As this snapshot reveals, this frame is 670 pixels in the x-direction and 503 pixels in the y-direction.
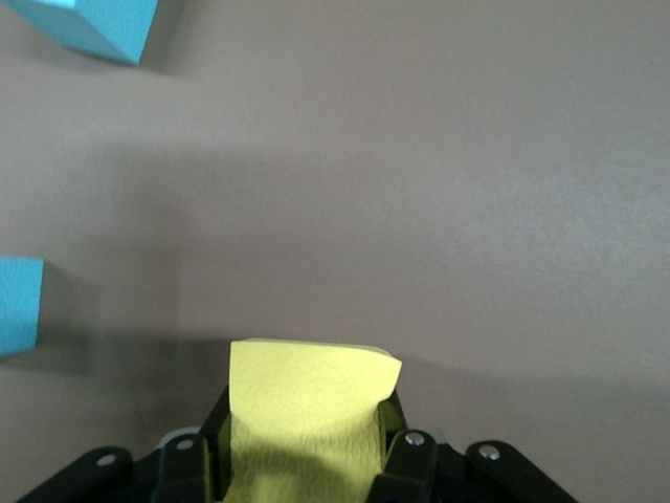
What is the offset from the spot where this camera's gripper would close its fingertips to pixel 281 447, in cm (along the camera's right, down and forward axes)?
(-0.7, 0.3, -3.4)

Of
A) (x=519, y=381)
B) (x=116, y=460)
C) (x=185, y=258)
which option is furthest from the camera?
(x=185, y=258)

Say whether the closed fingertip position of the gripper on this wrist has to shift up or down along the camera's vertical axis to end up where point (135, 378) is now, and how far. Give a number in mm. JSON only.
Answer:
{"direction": "down", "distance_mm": 22}

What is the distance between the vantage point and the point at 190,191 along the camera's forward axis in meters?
0.265

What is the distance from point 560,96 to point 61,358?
0.362m

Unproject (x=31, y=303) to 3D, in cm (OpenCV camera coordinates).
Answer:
(-19.7, 3.2, 25.8)

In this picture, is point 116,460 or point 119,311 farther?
point 119,311

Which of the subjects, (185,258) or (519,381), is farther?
(185,258)

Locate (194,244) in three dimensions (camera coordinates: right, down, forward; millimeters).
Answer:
(-93, -5, 263)

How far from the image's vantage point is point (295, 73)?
0.262 meters

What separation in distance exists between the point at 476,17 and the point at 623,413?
0.255 metres

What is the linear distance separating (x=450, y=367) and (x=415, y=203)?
0.333ft

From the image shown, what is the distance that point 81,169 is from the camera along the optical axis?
27.3cm

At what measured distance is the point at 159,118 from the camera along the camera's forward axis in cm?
27.0

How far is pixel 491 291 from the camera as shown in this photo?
9.60 inches

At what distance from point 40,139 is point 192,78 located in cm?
11.5

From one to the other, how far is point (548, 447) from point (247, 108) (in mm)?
279

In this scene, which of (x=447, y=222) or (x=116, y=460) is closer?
(x=116, y=460)

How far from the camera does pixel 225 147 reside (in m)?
0.264

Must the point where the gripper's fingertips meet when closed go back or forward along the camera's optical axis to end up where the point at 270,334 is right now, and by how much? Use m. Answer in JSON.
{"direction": "forward", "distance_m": 0.091}

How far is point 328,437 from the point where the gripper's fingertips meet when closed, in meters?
0.034

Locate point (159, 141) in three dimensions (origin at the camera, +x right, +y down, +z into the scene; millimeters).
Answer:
(-119, -74, 269)

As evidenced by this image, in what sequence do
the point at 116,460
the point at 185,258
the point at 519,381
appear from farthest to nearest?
1. the point at 185,258
2. the point at 519,381
3. the point at 116,460

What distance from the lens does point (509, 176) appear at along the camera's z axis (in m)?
0.246

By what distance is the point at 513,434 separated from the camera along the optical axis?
0.780 feet

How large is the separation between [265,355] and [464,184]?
0.170 m

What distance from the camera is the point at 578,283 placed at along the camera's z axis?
239mm
